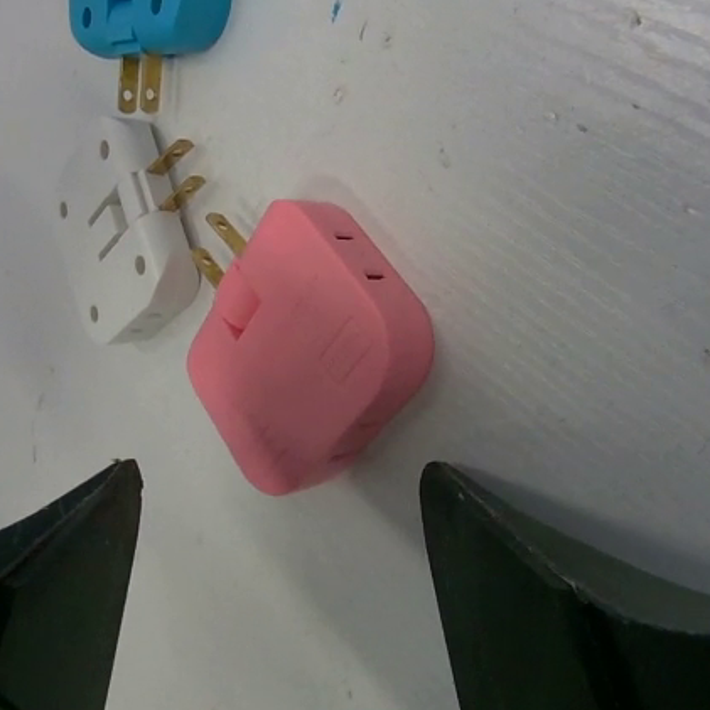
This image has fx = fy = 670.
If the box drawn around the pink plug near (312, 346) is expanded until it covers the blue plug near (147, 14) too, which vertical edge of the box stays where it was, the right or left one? right
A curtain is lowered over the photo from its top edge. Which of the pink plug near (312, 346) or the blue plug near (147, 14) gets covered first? the blue plug
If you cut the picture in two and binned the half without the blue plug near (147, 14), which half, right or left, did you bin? right
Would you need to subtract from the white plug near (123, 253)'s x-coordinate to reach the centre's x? no
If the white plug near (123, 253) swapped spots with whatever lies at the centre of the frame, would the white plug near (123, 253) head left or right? right
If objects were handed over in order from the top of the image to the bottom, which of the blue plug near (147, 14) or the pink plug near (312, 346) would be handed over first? the blue plug
